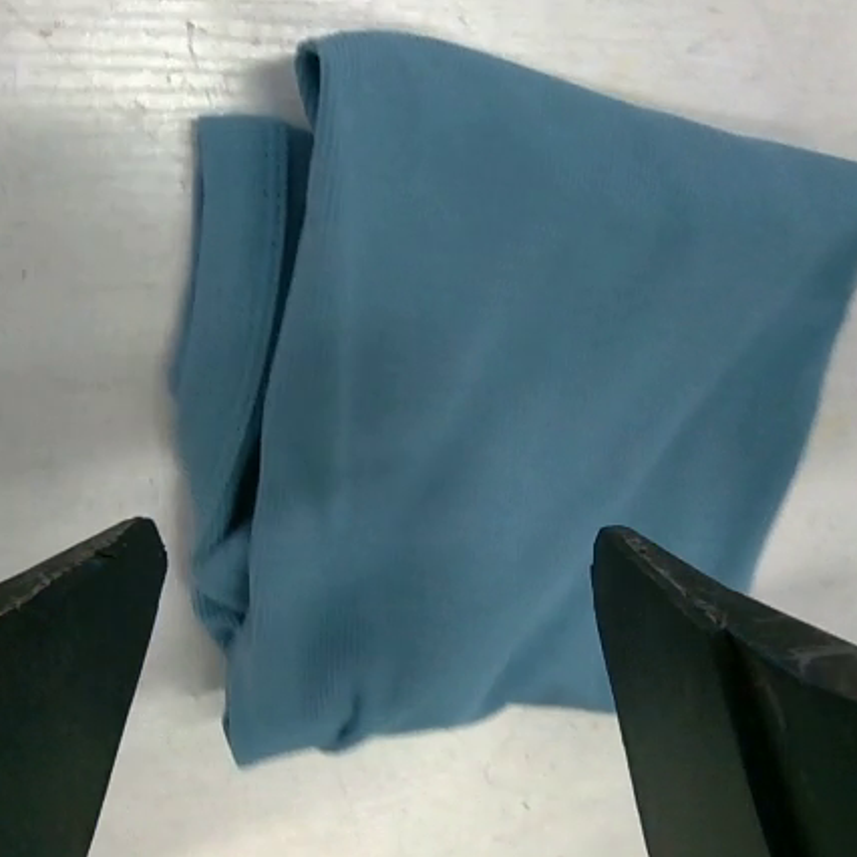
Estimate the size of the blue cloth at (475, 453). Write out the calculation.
Physical size: about 17.7 cm
Edge pixels: (396, 730), (581, 88)
Size in the image = sqrt((581 - 396)^2 + (730 - 88)^2) = 668 px
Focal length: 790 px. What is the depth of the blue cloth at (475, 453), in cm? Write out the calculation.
Distance from the camera = focal length * physical size / size in the image = 790 * 17.7 / 668 = 20.9 cm
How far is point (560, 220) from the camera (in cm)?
19.1
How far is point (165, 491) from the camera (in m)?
0.205
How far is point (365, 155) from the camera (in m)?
0.168
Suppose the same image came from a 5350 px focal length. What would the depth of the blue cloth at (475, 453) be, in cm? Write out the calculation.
Distance from the camera = focal length * physical size / size in the image = 5350 * 17.7 / 668 = 141.8 cm
